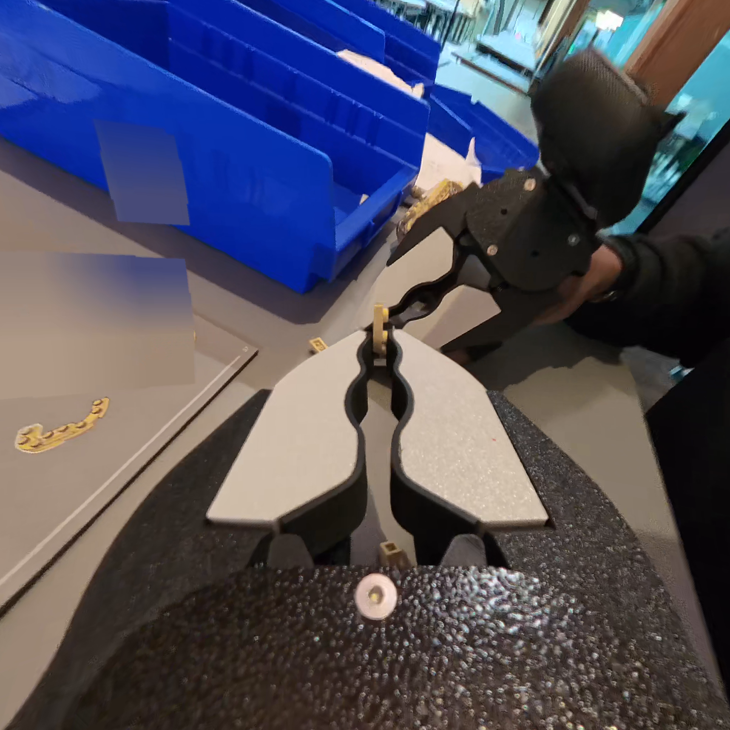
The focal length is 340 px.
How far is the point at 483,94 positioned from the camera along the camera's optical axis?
1.699 m

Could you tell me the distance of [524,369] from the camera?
0.279 m

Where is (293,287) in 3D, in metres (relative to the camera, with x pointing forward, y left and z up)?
(0.253, 0.050, 0.057)

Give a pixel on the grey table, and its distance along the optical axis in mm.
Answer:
(282, 308), 242 mm

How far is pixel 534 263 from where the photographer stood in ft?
0.605

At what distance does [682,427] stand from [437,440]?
0.297 metres

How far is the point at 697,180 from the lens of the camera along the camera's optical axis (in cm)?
63.2

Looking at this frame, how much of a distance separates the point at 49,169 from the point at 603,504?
375mm

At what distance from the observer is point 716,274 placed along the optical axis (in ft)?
0.922

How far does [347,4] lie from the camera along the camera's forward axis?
1.904ft

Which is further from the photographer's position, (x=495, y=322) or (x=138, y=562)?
(x=495, y=322)

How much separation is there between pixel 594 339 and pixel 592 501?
1.128ft

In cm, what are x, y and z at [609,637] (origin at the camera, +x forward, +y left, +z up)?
(4.4, -3.2, -3.6)

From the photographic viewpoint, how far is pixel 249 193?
20.6 cm

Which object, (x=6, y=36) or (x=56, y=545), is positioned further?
(x=6, y=36)

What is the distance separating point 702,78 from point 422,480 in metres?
5.816

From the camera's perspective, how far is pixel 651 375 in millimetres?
560

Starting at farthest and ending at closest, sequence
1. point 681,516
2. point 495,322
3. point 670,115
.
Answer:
point 681,516, point 495,322, point 670,115
